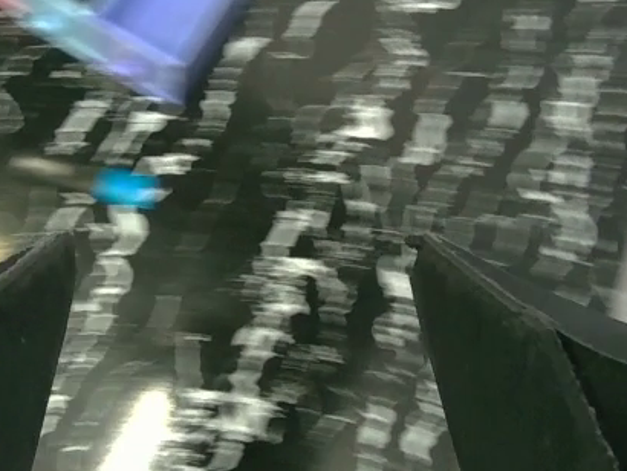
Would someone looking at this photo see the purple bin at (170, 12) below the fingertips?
no
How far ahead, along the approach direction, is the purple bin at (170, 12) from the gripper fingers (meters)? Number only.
0.359
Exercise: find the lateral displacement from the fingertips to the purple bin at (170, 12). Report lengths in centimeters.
left: 6.3
